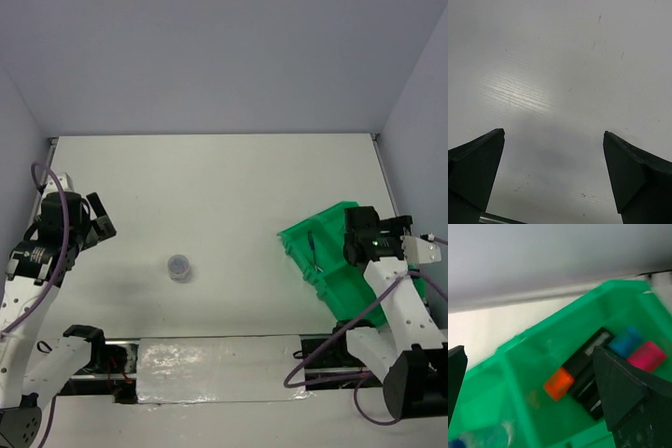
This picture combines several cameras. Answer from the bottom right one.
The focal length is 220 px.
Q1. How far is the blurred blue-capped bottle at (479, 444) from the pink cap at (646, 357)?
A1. about 200 millimetres

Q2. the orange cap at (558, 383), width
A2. about 25 millimetres

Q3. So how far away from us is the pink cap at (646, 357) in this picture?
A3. about 232 millimetres

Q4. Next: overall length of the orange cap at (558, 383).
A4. about 36 millimetres

